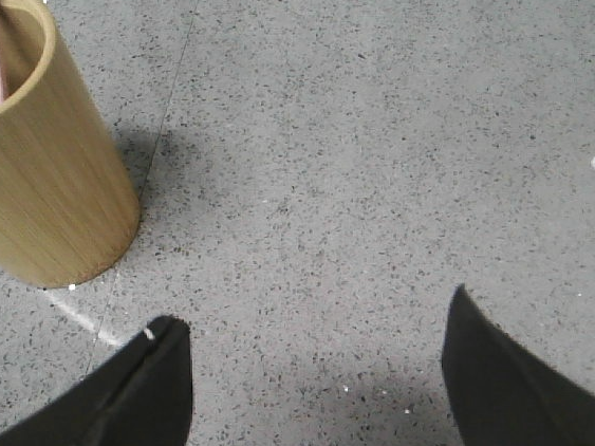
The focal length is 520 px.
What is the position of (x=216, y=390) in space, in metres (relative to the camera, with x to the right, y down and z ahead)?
(-0.040, 0.082, 0.259)

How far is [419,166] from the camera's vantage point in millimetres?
322

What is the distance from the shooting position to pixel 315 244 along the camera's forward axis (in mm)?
296

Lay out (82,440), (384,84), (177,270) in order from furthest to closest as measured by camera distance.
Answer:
(384,84) → (177,270) → (82,440)

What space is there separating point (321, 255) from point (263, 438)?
98mm

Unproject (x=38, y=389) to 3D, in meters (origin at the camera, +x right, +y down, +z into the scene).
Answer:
(-0.125, 0.080, 0.258)

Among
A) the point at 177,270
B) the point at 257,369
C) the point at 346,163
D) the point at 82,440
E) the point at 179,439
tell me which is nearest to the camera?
the point at 82,440

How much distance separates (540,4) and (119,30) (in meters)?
0.313

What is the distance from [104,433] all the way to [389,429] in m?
0.204

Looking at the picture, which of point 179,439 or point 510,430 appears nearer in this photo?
point 510,430

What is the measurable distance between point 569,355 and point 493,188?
0.335ft

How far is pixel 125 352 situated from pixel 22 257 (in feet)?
0.577

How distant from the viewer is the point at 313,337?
0.272 meters

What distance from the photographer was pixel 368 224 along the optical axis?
0.303m

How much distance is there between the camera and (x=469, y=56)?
1.201 feet

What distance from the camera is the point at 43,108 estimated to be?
187 millimetres

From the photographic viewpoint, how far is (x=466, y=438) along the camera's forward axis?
103 mm

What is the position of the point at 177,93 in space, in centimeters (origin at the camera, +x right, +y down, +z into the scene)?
(-8.0, -8.6, 34.4)

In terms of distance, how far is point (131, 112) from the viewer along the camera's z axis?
1.102 feet

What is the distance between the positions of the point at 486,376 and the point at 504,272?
216mm

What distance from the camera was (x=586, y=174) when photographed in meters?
0.322

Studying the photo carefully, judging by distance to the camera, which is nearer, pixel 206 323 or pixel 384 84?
pixel 206 323

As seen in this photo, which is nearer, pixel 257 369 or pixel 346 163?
pixel 257 369
